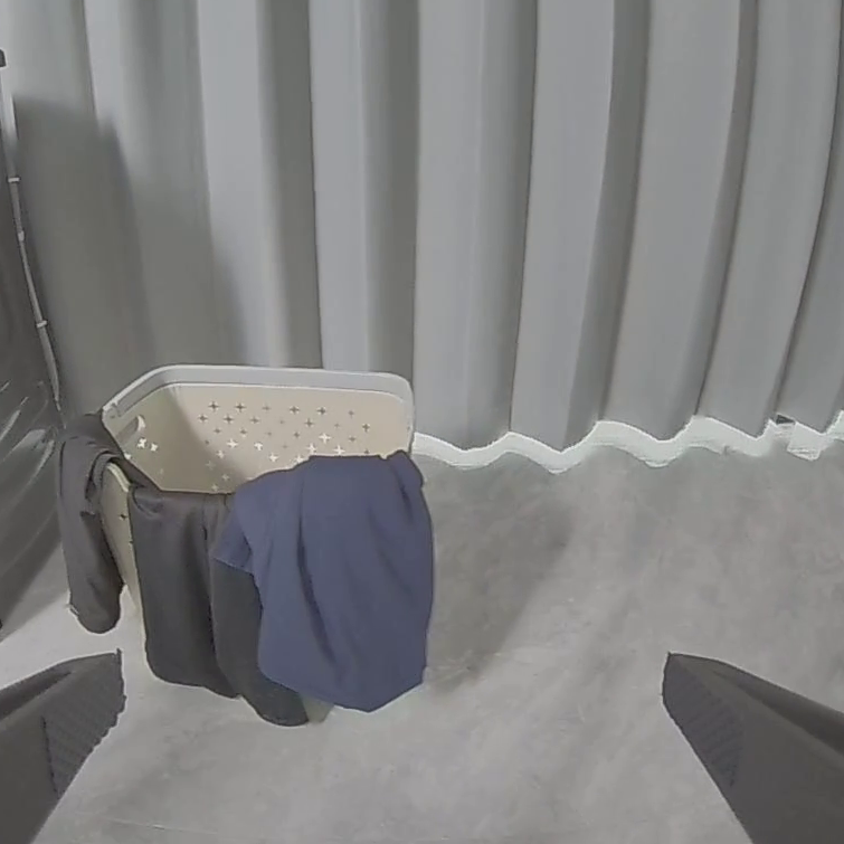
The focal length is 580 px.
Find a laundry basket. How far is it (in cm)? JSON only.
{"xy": [196, 426], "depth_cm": 83.4}
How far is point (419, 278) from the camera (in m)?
1.095
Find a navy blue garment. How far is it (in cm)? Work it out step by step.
Pixel: (330, 540)
Edge pixels: (258, 588), (433, 579)
Span in the image = sqrt((433 - 258)**2 + (588 - 579)**2) = 175 px
Real span ~ 17.3 cm
Distance from the camera = focal length * real span / span in the image = 580 * 17.3 / 175 = 57.3 cm
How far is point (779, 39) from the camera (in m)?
0.851
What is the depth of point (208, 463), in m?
0.860
